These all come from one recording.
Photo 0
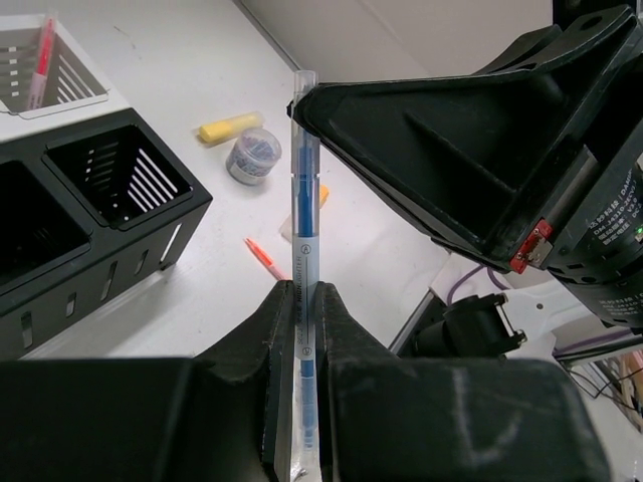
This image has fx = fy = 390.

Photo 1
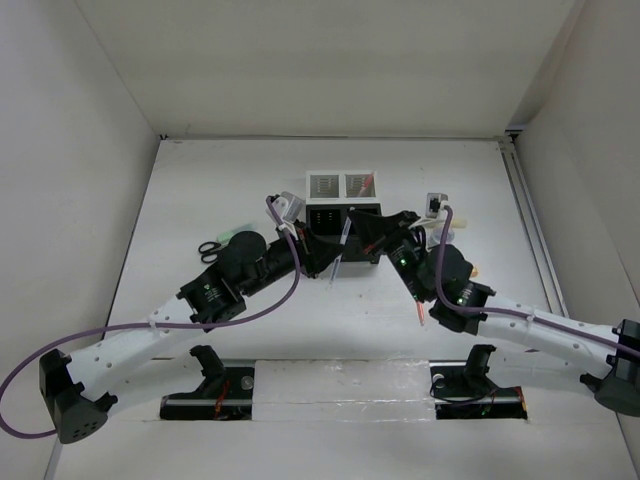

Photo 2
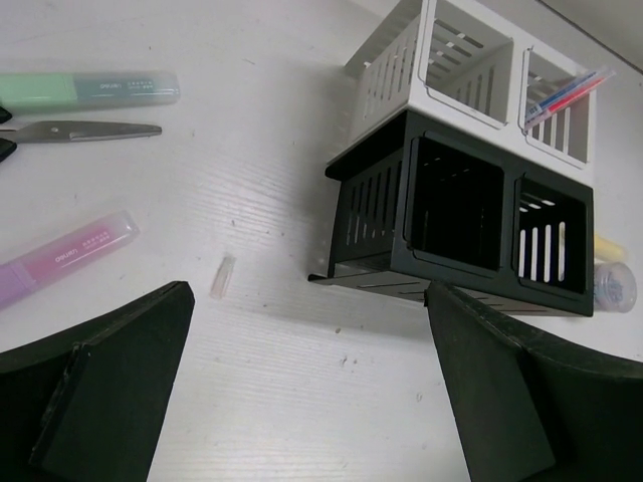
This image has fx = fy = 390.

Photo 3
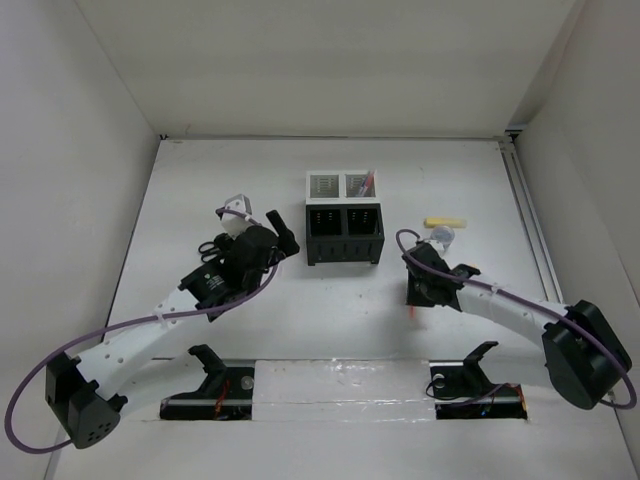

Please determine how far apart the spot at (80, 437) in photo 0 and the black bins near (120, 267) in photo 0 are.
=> 12.3 inches
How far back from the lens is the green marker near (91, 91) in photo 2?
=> 11.0 inches
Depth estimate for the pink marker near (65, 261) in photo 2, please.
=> 10.3 inches
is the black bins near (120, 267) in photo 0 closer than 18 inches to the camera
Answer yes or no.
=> yes
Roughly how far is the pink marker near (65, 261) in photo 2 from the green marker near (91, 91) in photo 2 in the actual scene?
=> 4.9 inches
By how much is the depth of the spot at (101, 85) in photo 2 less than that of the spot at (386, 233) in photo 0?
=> 14.2 inches
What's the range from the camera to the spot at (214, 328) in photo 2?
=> 12.1 inches
